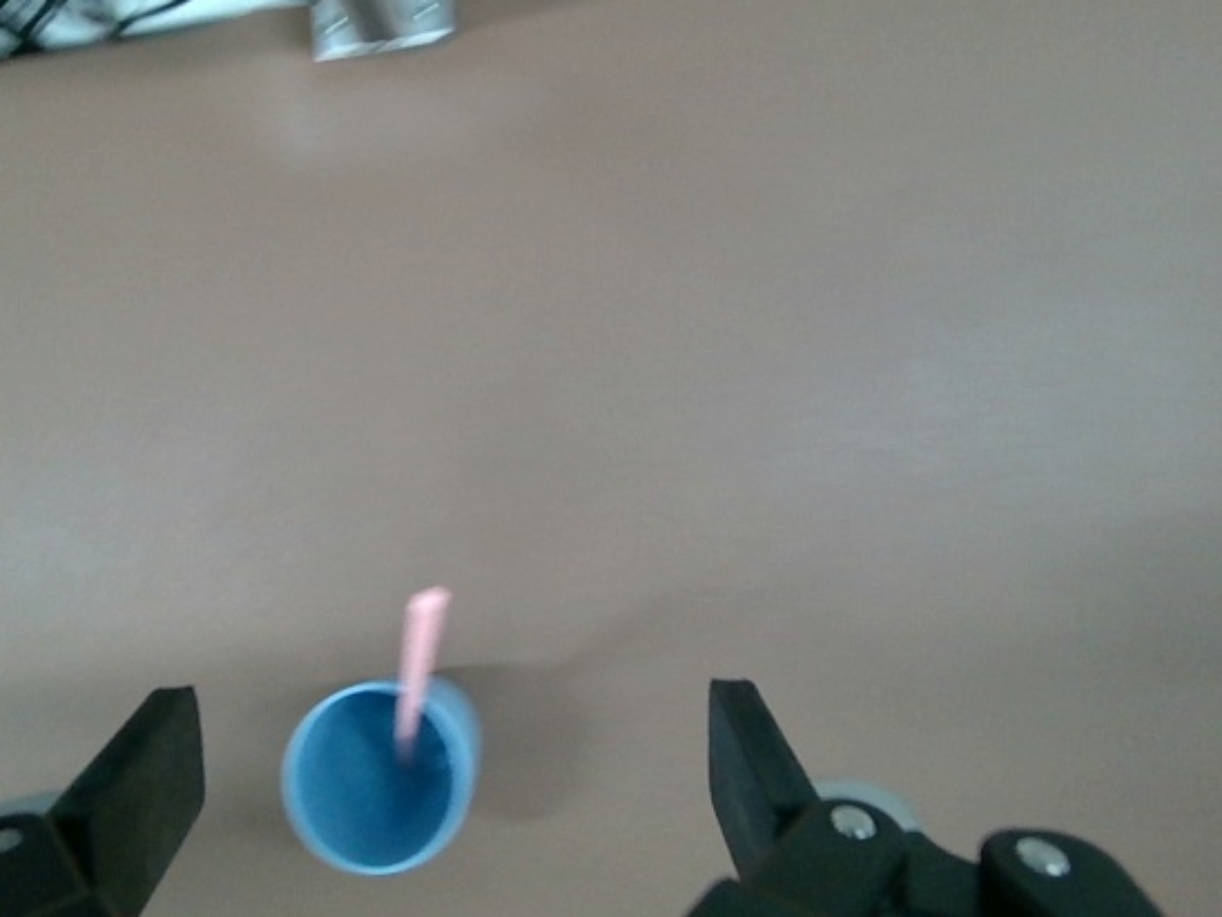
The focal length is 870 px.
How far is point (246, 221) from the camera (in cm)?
53.1
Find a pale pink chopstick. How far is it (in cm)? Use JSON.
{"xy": [427, 610], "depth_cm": 38.3}
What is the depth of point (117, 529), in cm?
50.6
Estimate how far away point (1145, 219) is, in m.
0.471
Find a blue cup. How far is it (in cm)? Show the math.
Pixel: (371, 815)
Endpoints: (282, 776), (476, 776)
Size in pixels = 476 - 282 = 194 px
True size ≈ 8.5 cm
Distance = focal length · true size / size in pixels = 870 · 8.5 / 194 = 38.1 cm
